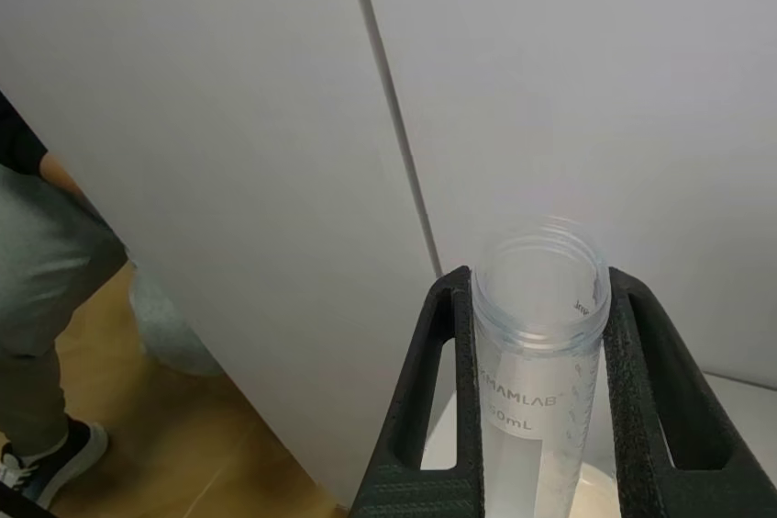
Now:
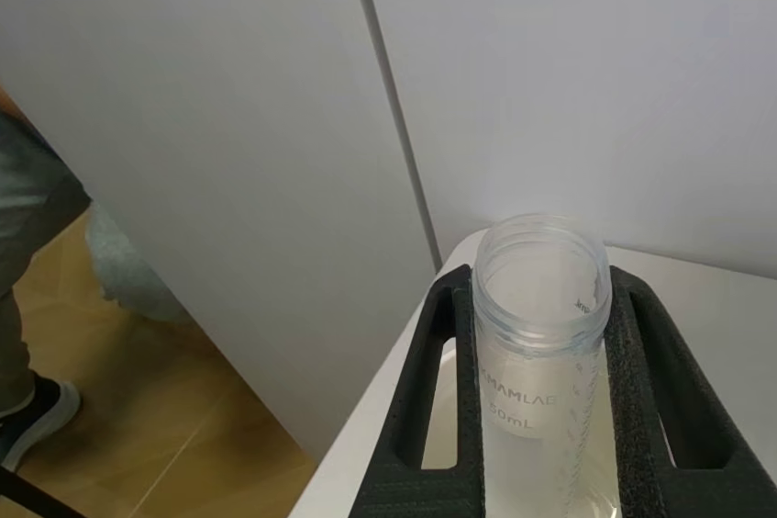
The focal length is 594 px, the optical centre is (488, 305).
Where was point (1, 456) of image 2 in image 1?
[36, 495]
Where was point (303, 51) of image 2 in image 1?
[352, 191]
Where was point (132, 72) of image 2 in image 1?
[201, 190]
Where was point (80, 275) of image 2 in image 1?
[106, 319]
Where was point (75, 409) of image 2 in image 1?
[104, 449]
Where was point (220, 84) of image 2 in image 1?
[277, 206]
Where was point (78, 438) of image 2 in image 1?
[107, 478]
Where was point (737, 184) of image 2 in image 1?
[703, 307]
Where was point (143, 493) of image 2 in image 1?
out of view
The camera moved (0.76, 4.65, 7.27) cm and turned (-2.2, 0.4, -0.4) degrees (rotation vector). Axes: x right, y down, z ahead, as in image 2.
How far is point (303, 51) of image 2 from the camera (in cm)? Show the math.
In image 1: (352, 191)
Lens distortion: small
Without the rotation = (352, 191) rotated by (2.2, -0.4, 0.4) degrees = (347, 166)
Shift in y = 166 - 51 = 115 px
Pixels from centre = 166 - 305 = -139 px
Depth = (focal length * move down - pixels from centre * move ahead) / shift = (594 * 4.65 - (-139) * 7.27) / 115 = (2762.1 - (-1010.53)) / 115 = 3772.63 / 115 = 32.8 cm
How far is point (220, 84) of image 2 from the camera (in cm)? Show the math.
In image 1: (277, 206)
Lens distortion: small
Without the rotation = (277, 206) rotated by (2.2, -0.4, 0.4) degrees = (272, 181)
Shift in y = 181 - 84 = 97 px
Pixels from centre = 181 - 305 = -124 px
Depth = (focal length * move down - pixels from centre * move ahead) / shift = (594 * 4.65 - (-124) * 7.27) / 97 = (2762.1 - (-901.48)) / 97 = 3663.58 / 97 = 37.8 cm
